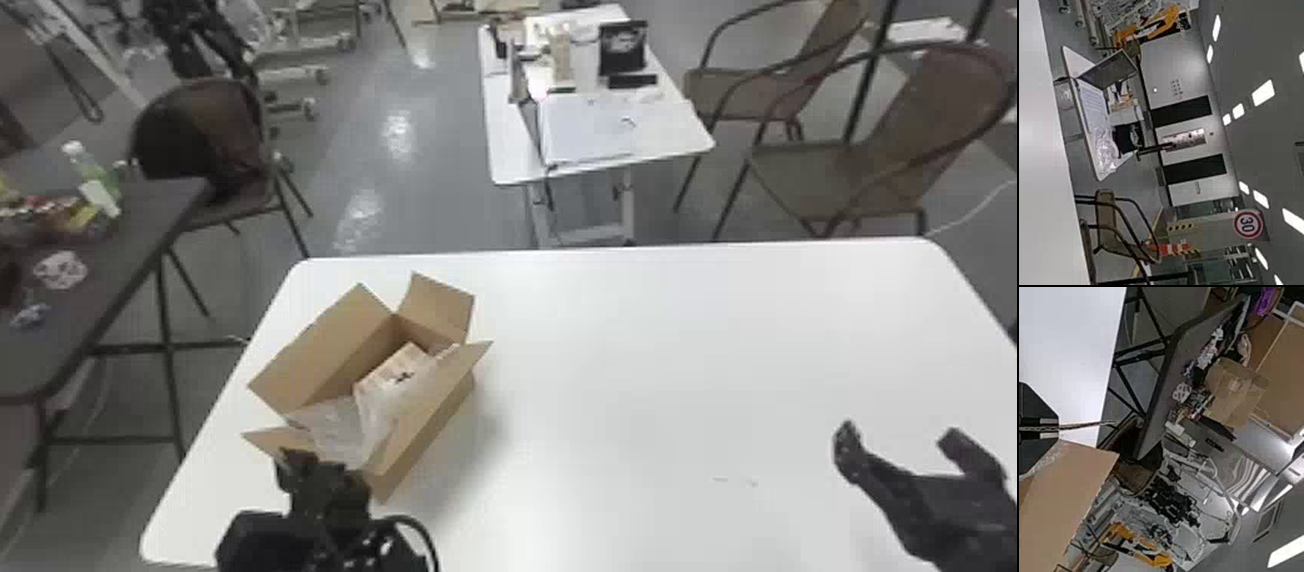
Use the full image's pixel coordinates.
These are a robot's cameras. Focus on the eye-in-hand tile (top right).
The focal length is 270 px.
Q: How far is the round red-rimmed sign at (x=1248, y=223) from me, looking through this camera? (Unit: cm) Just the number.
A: 462.1
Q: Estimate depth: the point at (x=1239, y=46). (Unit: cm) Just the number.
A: 598.2
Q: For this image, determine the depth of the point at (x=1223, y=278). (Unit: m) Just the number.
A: 9.879
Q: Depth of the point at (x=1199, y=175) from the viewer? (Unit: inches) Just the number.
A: 395.6
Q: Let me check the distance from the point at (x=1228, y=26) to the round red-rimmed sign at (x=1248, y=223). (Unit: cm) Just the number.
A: 435.4
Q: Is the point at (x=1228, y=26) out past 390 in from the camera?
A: Nope.
